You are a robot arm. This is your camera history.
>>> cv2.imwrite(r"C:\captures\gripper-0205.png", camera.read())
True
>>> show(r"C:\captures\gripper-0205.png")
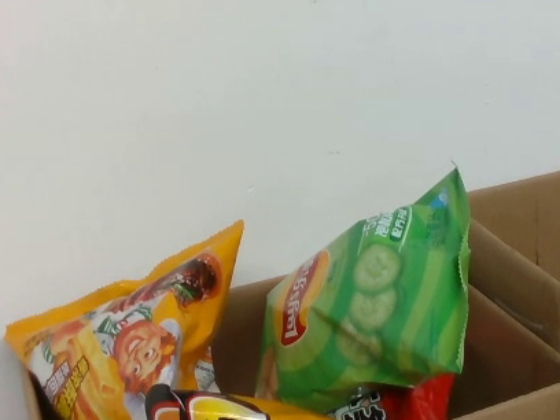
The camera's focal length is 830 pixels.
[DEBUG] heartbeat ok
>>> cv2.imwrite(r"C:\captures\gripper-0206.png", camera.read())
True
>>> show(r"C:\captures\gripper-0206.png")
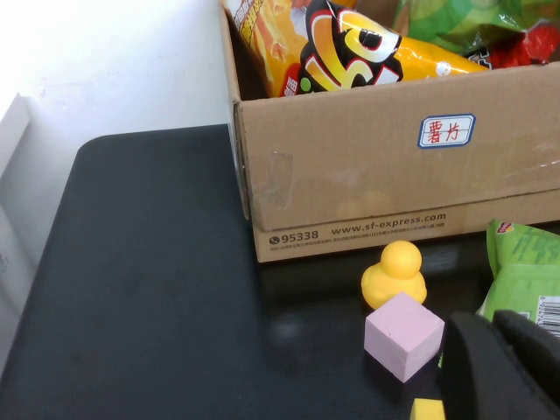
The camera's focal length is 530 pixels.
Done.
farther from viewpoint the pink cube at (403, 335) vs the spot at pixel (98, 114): spot at pixel (98, 114)
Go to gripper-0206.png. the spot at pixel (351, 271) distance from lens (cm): 43.3
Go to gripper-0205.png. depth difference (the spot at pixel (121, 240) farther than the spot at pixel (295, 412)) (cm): 14.0
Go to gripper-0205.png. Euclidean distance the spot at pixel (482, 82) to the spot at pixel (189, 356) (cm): 33.0
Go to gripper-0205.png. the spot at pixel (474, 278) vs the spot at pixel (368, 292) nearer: spot at pixel (368, 292)
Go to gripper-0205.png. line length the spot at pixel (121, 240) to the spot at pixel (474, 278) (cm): 26.2
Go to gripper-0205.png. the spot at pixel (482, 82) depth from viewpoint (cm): 65.4
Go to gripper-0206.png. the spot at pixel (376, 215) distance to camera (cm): 42.3
